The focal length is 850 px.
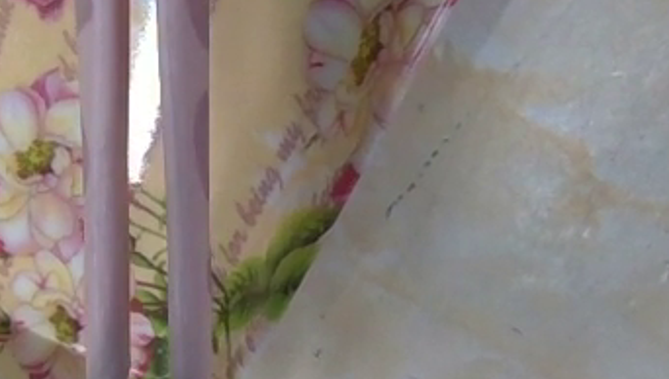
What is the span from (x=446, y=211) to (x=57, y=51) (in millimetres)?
77

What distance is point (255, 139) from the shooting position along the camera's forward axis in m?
0.155

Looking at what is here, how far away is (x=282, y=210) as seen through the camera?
160 mm

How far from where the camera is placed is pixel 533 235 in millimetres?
162

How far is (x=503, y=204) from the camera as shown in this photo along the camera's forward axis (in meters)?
0.160

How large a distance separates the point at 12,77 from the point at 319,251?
0.219 ft

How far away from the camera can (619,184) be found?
0.516ft

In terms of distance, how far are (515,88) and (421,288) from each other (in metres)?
0.041

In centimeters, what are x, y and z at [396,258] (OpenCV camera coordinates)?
(1.1, 1.3, 16.6)

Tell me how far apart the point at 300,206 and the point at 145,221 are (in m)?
0.029

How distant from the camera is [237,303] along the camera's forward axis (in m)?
0.169

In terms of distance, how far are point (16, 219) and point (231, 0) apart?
6.3 cm

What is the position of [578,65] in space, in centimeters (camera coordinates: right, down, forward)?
(3.9, -2.0, 15.1)

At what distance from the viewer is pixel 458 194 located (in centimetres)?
16.0

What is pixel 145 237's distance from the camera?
0.160 metres

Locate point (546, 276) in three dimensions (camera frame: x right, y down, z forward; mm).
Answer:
(38, 17, 165)

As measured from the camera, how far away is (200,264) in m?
0.129

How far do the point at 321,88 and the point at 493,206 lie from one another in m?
0.038
